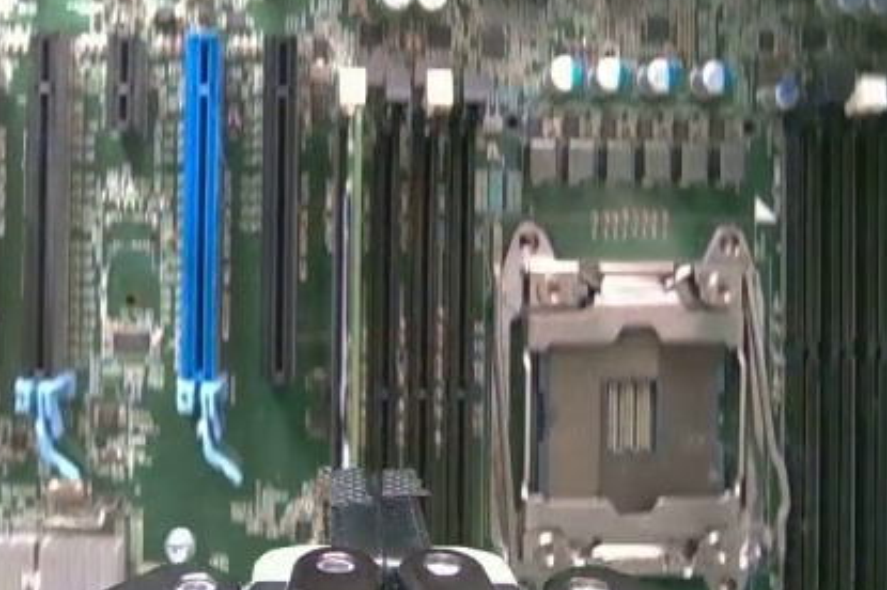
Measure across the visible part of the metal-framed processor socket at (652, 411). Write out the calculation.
True size ≈ 6.1 cm
Endpoints: (523, 418), (750, 406)
Size in pixels = sqrt((750 - 523)^2 + (418 - 406)^2) = 227 px
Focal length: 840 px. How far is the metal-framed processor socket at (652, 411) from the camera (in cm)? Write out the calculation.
Depth = focal length * true size / size in pixels = 840 * 6.1 / 227 = 22.6 cm
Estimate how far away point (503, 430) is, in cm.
22.6
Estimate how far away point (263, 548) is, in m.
0.226
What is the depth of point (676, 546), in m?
0.226
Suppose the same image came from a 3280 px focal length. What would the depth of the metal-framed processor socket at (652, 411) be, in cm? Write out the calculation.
Depth = focal length * true size / size in pixels = 3280 * 6.1 / 227 = 88.1 cm
